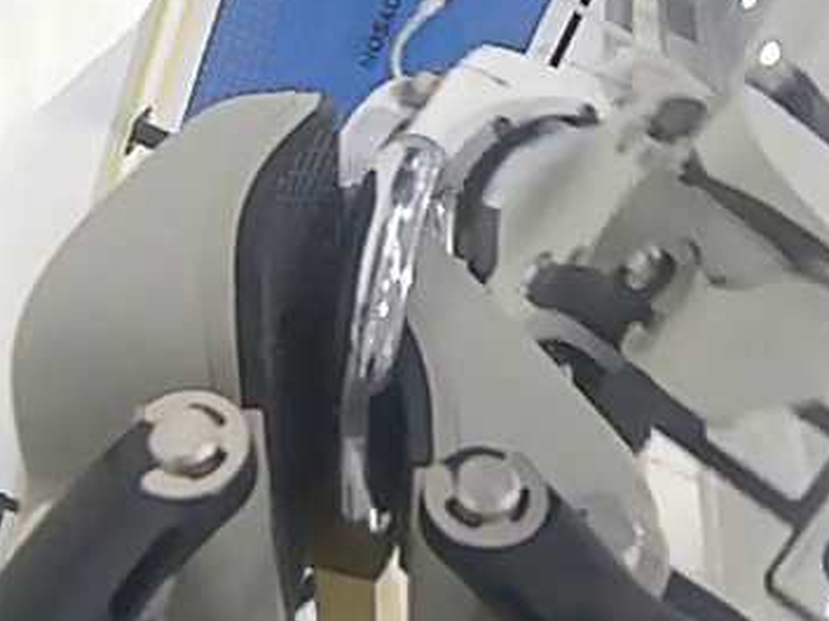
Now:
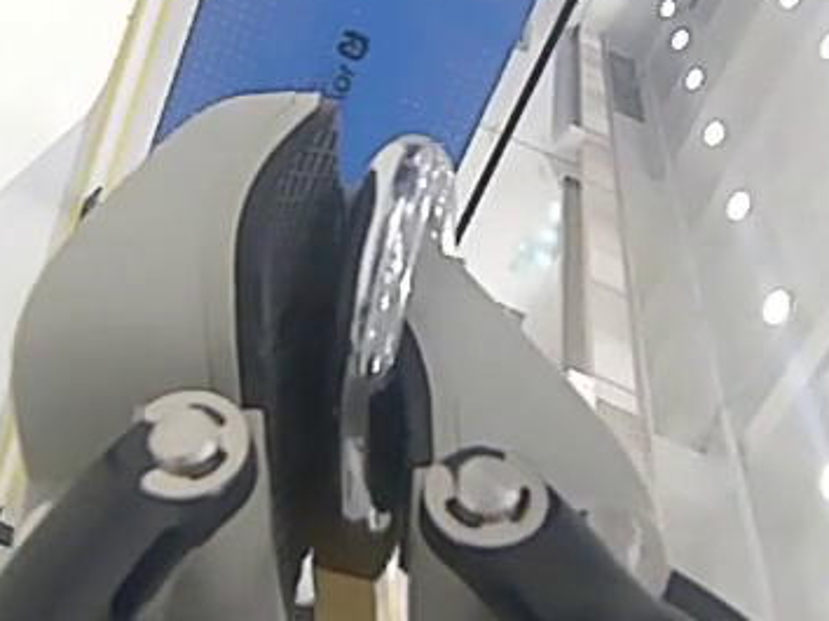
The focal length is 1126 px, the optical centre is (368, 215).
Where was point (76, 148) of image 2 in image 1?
[126, 63]
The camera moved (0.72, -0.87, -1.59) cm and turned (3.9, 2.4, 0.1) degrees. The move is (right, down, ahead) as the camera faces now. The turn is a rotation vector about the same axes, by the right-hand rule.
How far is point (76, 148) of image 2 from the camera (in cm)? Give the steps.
Match in image 1: (126, 63)
Lens distortion: small
Without the rotation = (126, 63) rotated by (-3.9, -2.4, -0.1) degrees = (78, 140)
Parallax in y = 140 - 148 = -8 px, too small to triangulate
Depth by eye: about 363.8 cm
